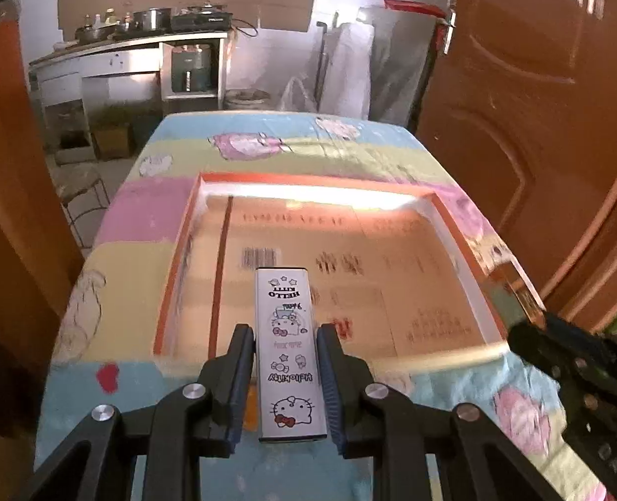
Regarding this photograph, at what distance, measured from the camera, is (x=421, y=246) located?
1.099 feet

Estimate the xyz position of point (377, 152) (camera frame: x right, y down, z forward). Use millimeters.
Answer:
(125, -174, 516)

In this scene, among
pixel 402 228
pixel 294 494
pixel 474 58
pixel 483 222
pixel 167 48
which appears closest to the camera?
pixel 294 494

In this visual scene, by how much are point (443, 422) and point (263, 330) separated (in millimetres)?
78

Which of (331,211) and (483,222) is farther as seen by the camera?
(483,222)

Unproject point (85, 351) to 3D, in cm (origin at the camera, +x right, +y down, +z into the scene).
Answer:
(-17.6, 8.1, 18.5)

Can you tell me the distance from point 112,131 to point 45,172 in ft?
5.524

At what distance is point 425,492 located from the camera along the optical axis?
4.2cm

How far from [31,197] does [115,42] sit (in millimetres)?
1547

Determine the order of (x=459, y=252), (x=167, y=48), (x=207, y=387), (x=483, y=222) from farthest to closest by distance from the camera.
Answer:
(x=167, y=48) > (x=483, y=222) > (x=459, y=252) > (x=207, y=387)

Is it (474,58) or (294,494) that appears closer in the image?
(294,494)

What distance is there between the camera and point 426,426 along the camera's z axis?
0.212 feet

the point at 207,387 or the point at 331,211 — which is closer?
the point at 207,387

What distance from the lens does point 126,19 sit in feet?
3.911

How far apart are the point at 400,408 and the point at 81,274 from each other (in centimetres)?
29.6

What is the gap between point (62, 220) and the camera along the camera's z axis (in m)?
0.215

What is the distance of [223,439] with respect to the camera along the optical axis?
6.0cm

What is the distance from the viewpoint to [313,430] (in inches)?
3.88

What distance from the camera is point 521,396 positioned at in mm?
215

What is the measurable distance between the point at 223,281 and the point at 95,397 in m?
0.148

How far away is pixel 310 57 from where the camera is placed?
5.794ft

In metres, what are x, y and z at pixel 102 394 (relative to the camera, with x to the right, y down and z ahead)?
(-0.149, 0.106, 0.166)

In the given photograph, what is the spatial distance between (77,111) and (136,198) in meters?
1.699
